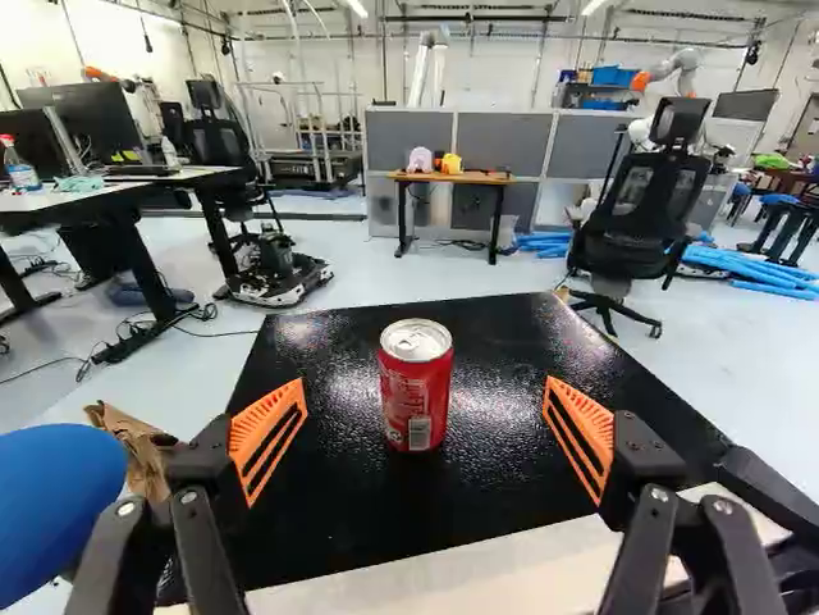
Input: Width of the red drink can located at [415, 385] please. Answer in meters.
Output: approx. 0.055 m
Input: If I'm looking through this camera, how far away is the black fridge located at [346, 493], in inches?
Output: approx. 9.3 in
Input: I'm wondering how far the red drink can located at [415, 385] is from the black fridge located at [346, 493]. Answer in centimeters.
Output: approx. 10.5 cm
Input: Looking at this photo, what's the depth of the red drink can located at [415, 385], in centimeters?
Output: approx. 22.0 cm
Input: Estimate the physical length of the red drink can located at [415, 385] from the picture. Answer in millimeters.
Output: approx. 114 mm
